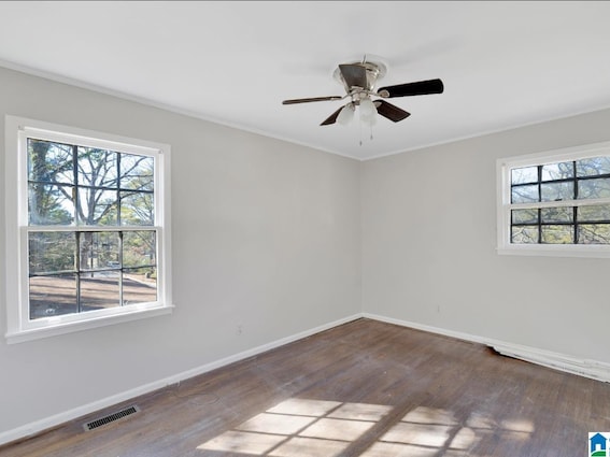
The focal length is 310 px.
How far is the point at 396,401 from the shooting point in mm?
2586

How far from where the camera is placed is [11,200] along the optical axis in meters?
2.17

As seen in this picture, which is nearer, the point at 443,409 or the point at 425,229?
the point at 443,409

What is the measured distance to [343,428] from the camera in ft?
7.42

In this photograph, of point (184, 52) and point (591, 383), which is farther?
point (591, 383)

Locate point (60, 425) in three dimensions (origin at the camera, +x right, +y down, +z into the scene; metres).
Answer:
(-1.79, 1.45, 2.30)

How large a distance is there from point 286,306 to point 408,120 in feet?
8.64

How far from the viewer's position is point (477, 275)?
3.89 meters

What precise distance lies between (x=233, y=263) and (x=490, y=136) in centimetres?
340

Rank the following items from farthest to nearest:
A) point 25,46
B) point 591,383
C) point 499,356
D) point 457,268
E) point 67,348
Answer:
1. point 457,268
2. point 499,356
3. point 591,383
4. point 67,348
5. point 25,46

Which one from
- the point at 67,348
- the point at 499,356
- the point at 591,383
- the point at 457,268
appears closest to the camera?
the point at 67,348

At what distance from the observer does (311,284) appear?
4.30 meters

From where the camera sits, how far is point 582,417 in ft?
7.53

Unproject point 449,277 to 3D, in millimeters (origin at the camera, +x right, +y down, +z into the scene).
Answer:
(1931, 661, 4124)

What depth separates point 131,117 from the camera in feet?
8.93

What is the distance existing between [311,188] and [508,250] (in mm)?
2532

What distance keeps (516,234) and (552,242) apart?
342mm

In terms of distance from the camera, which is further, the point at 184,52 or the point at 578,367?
the point at 578,367

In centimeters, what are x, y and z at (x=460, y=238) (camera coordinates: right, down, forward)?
(204, 13, 402)

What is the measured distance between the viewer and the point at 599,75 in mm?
2386

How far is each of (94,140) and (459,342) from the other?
14.5 feet

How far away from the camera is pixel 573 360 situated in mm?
3125

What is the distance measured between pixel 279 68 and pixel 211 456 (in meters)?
2.66
